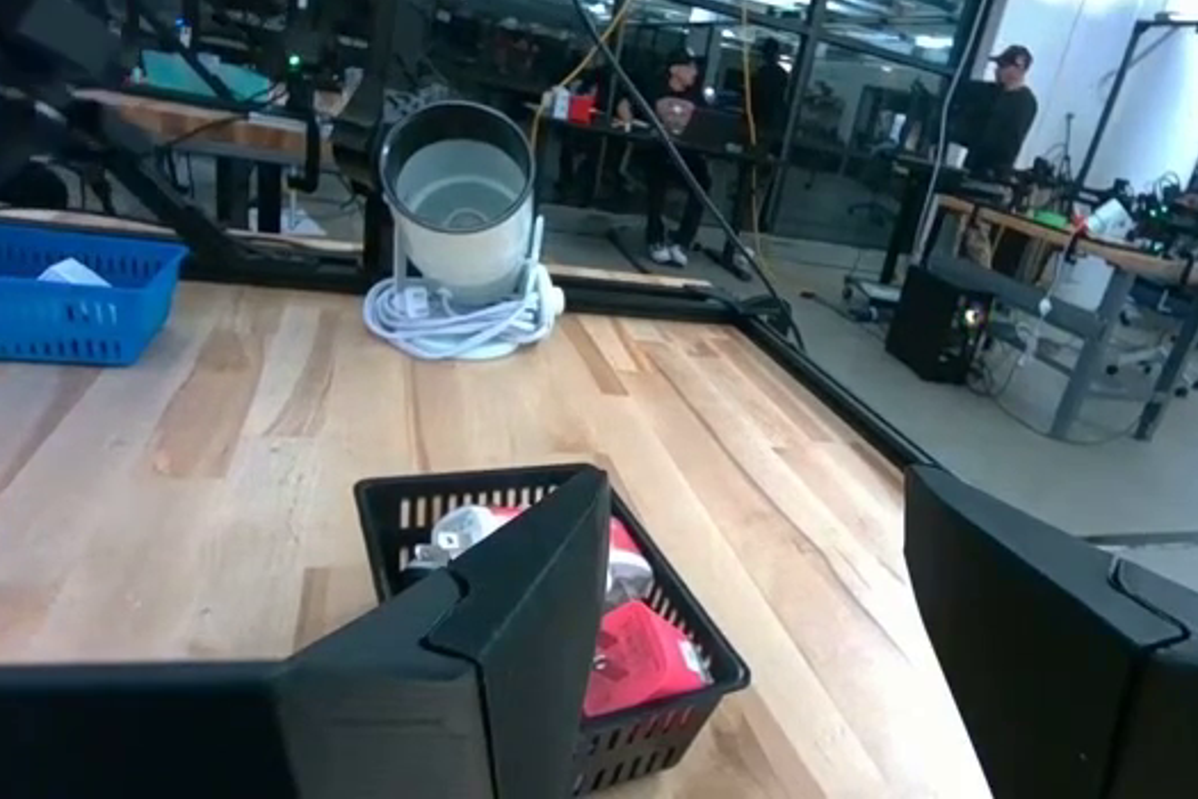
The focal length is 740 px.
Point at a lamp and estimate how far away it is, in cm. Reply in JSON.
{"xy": [480, 307], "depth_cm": 61.9}
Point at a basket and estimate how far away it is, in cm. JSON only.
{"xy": [637, 740], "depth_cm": 25.4}
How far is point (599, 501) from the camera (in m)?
0.098
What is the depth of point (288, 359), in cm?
53.7
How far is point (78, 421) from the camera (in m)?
0.411
